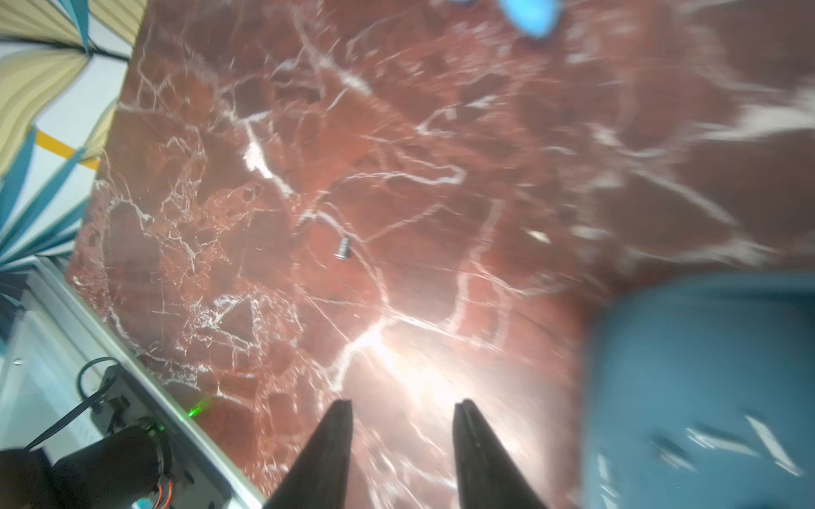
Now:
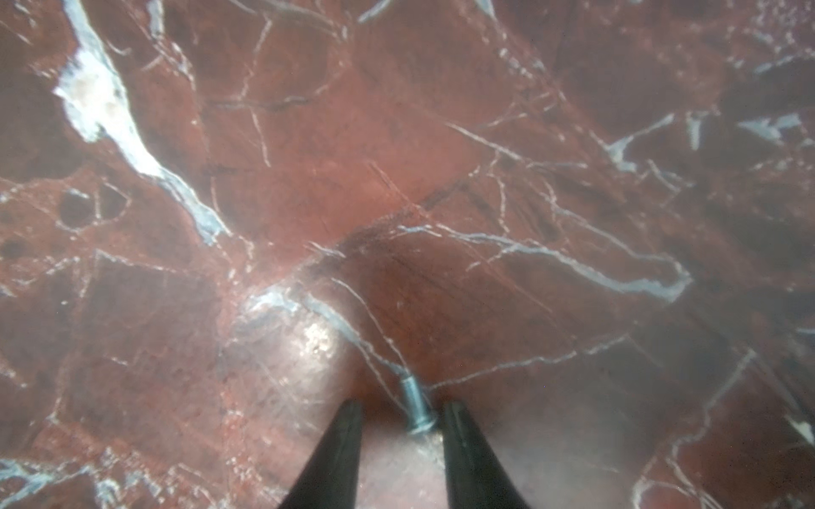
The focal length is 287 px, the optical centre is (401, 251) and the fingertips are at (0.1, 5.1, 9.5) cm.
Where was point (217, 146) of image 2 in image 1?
[288, 163]
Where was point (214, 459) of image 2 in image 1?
[289, 285]
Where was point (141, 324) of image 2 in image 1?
[265, 232]
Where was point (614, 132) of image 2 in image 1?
[418, 122]
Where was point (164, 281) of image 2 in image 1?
[272, 215]
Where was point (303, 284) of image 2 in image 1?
[316, 206]
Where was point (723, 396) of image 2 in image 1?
[490, 224]
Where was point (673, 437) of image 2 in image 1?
[469, 248]
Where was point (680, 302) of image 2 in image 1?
[461, 183]
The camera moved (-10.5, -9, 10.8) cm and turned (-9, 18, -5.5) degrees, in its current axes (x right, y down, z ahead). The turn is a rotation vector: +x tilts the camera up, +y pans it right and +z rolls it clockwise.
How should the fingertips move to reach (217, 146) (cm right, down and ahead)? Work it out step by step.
Match in image 1: (288, 163)
Lens distortion: small, but non-square pixels can throw off triangulation
Depth ≈ 8.9 cm
Right of the camera ≈ -5.7 cm
Down from the camera ≈ -3.0 cm
Offset = (right, down, depth) − fingertips = (-5.7, -3.0, 8.9) − (0.1, 5.1, 9.5) = (-5.8, -8.1, -0.6) cm
Between the fingers? no
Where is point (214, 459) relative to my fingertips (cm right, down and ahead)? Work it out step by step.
Match in image 1: (289, 285)
Lens distortion: small
Corrected for the turn = (289, 285) rotated by (9, -18, 5.5) degrees = (165, 224)
Parallax in y = 224 − 459 = -235 px
Pixels from centre = 224 − 251 = -27 px
Depth = (focal length × move down − pixels from centre × move ahead) / parallax = (287 × (-9) − (-27) × 10.8) / (-235) = (-2583 − (-291.6)) / (-235) = -2291.4 / (-235) = 9.8 cm
Right of the camera ≈ -6.4 cm
Down from the camera ≈ 6.6 cm
Offset = (right, down, depth) − fingertips = (-6.4, 6.6, 9.8) − (0.1, 5.1, 9.5) = (-6.5, 1.5, 0.3) cm
Between the fingers? no
